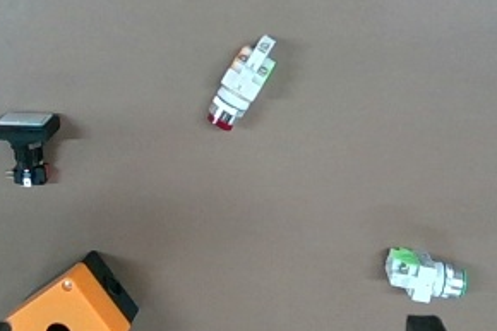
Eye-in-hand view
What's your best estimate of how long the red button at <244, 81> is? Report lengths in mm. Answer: Somewhere around 86 mm.
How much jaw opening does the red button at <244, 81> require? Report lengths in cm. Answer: 3.3 cm
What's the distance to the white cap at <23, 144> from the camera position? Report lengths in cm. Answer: It's about 55.8 cm away.
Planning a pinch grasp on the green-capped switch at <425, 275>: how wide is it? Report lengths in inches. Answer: Something like 1.4 in.
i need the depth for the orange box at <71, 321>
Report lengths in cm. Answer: Approximately 53.5 cm.
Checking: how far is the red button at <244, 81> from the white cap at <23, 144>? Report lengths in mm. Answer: They're about 195 mm apart.
